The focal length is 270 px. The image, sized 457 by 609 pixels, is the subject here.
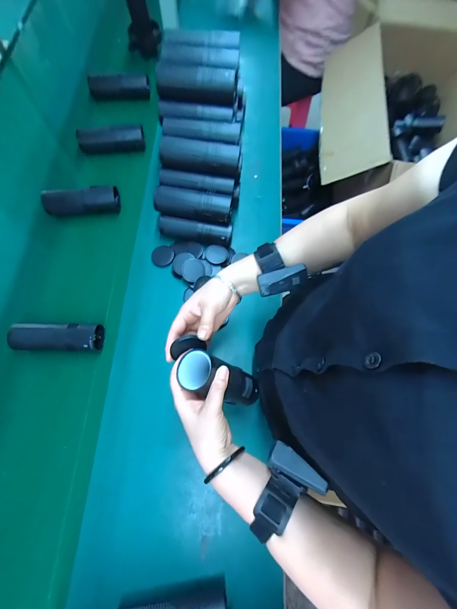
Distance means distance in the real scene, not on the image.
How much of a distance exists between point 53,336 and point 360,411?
21.74 inches

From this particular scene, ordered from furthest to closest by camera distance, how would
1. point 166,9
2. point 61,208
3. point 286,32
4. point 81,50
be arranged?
point 286,32 → point 81,50 → point 166,9 → point 61,208

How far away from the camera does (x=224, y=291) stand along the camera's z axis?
1.312 feet

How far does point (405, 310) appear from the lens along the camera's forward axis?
0.566ft

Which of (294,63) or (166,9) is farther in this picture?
(294,63)

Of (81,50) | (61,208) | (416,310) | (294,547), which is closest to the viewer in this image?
(416,310)

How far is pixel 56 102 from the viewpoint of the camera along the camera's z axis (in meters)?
1.04

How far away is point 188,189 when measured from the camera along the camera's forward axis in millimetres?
569

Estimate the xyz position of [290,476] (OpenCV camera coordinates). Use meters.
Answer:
(0.070, 0.194, 0.302)

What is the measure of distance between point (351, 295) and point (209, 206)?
430 millimetres

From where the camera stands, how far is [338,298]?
0.746ft

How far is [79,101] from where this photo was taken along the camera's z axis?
78.7cm

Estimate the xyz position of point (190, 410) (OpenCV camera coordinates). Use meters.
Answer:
(-0.047, 0.133, 0.335)

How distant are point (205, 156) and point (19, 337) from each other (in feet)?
1.68

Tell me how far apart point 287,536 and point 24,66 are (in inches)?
58.63

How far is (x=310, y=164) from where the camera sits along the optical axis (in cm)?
131.6

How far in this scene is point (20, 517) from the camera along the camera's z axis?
2.165ft

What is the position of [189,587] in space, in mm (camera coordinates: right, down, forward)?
(-63, 457, 431)

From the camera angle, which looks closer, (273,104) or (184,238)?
(184,238)

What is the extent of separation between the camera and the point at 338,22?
1.10m

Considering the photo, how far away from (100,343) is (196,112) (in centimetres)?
52.8

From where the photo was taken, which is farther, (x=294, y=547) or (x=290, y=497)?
(x=290, y=497)
